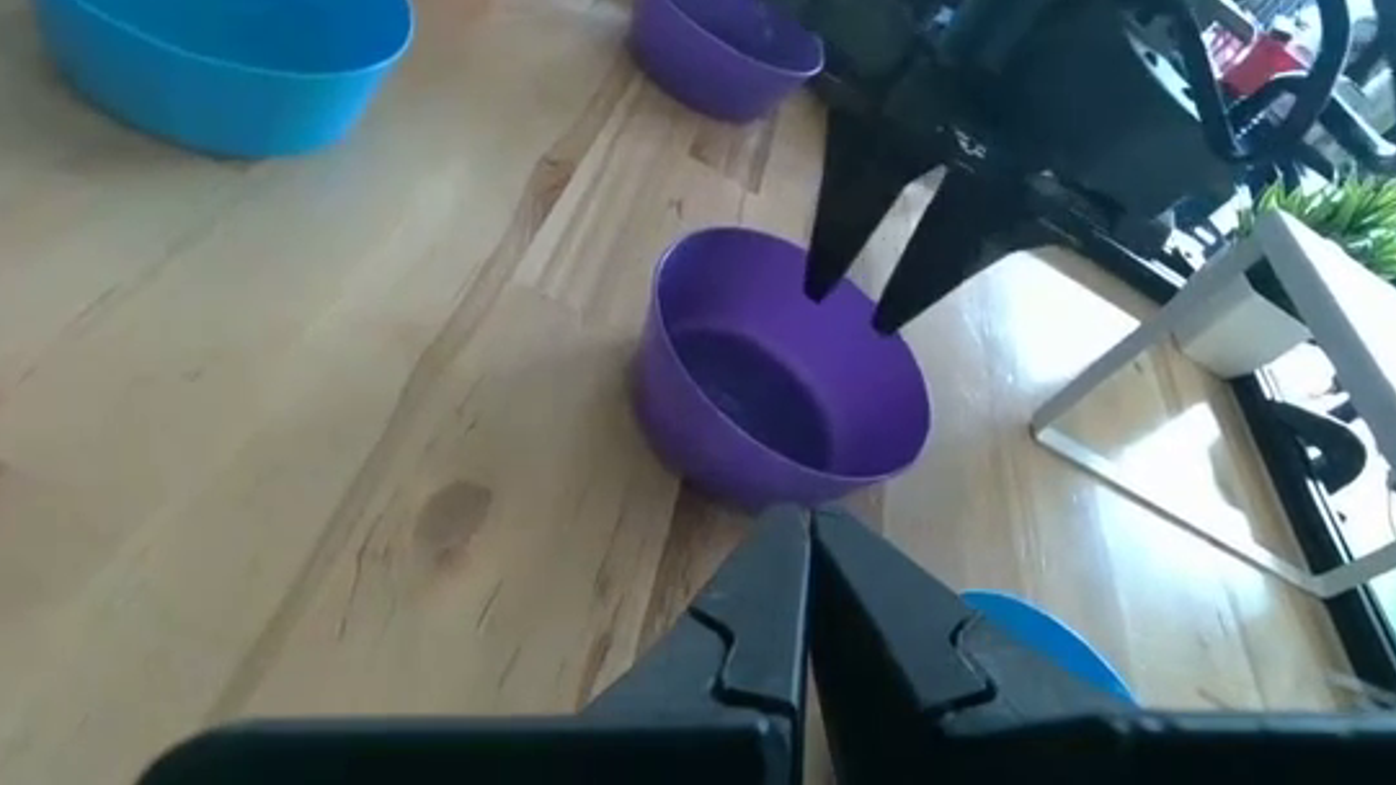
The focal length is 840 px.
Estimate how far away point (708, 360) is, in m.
0.343
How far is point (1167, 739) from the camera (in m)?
0.035
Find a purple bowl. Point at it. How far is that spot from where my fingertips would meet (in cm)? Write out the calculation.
Where the fingertips would meet: at (814, 541), depth ≈ 10.9 cm
Purple bowl: at (783, 398), depth ≈ 35.0 cm
Forward = object depth − fingertip depth = 35.0 − 10.9 = 24.1 cm
Right of the fingertips ≈ 1.0 cm
Down from the fingertips ≈ -1.8 cm
Total distance = √(forward² + right² + down²) = √(24.1² + 1.0² + (-1.8)²) = 24.2 cm
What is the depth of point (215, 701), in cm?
19.0
